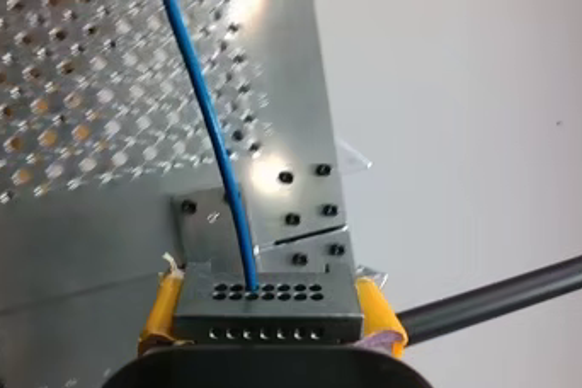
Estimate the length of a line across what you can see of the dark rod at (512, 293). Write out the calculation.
True size ≈ 2.8 cm
Opposite edges: (508, 279), (518, 310)
Apparent size = √((518 - 508)² + (310 - 279)²) = 33 px
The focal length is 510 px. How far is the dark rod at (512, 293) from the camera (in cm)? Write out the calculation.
Depth = focal length × true size / apparent size = 510 × 2.8 / 33 = 43.3 cm
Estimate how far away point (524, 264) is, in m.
0.475
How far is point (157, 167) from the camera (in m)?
0.340
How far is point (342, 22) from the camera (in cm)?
38.6
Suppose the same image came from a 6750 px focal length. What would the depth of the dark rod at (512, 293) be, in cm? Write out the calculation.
Depth = focal length × true size / apparent size = 6750 × 2.8 / 33 = 572.7 cm
